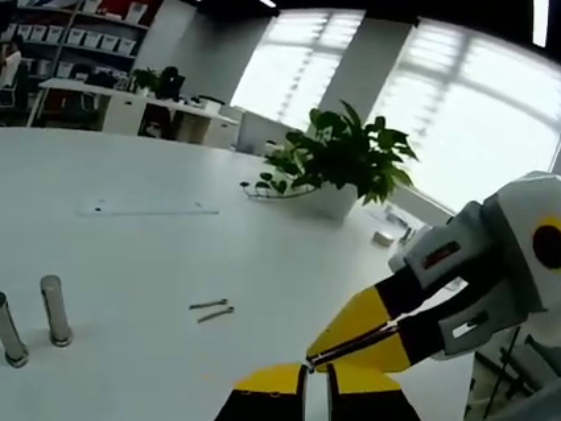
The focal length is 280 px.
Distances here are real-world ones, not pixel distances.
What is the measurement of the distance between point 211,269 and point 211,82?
4.952m

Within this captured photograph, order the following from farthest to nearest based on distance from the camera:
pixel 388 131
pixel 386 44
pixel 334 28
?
pixel 334 28, pixel 386 44, pixel 388 131

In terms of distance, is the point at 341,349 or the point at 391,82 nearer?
the point at 341,349

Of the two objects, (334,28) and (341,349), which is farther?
(334,28)

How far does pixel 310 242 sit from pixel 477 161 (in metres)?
2.053

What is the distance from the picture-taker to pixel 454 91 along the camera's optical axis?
2.003 meters

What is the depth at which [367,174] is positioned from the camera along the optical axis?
77.2cm

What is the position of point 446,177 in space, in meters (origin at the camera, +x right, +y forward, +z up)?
(1.393, 2.052, 0.315)

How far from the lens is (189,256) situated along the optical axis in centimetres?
38.7

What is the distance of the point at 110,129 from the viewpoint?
91.41 inches

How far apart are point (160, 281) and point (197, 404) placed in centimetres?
16.7

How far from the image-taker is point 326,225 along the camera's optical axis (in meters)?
0.784

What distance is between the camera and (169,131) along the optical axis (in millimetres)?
3575

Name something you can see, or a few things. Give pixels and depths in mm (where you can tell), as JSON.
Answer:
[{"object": "thin cotter pin", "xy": [312, 366]}, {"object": "potted plant", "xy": [334, 162], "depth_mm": 796}]

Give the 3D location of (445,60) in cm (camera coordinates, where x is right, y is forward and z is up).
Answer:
(150.7, 204.6, 150.8)

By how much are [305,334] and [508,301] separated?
0.838 feet

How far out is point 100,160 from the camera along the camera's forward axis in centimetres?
58.6

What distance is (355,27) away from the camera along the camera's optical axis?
2.770 meters
